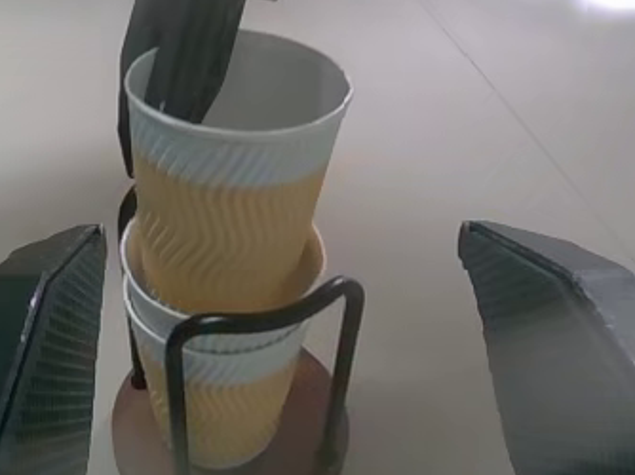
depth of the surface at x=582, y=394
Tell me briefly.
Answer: The estimated depth of the surface at x=582, y=394 from the camera is 0.078 metres.
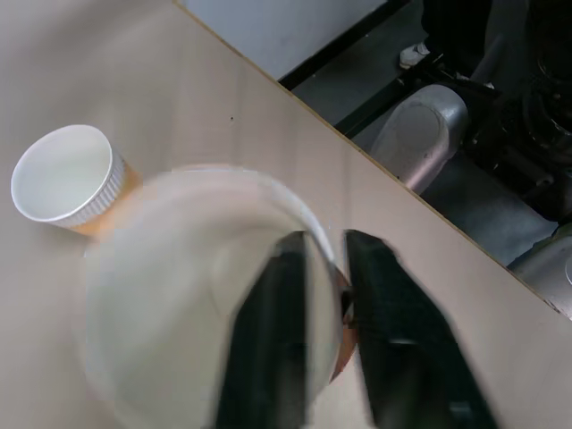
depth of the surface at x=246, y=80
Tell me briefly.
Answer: The estimated depth of the surface at x=246, y=80 from the camera is 0.328 metres.
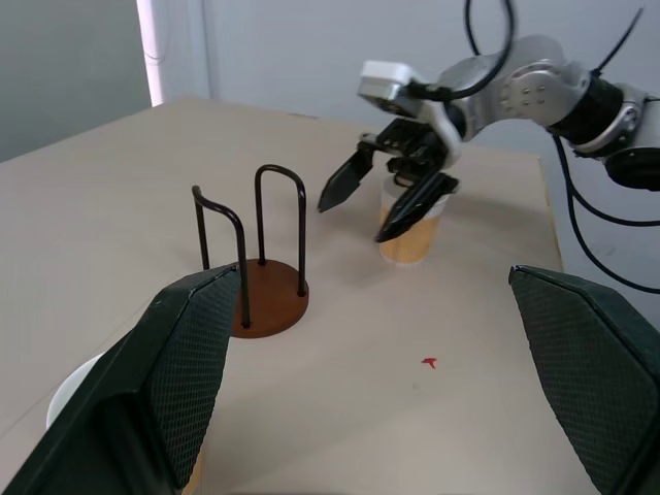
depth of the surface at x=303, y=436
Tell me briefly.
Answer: The estimated depth of the surface at x=303, y=436 from the camera is 0.286 metres.
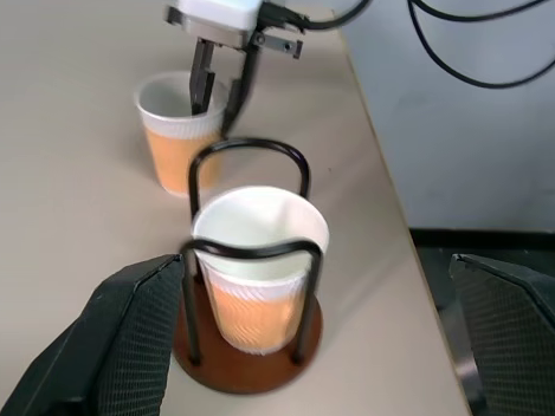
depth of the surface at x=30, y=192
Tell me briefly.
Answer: The estimated depth of the surface at x=30, y=192 from the camera is 0.386 metres.
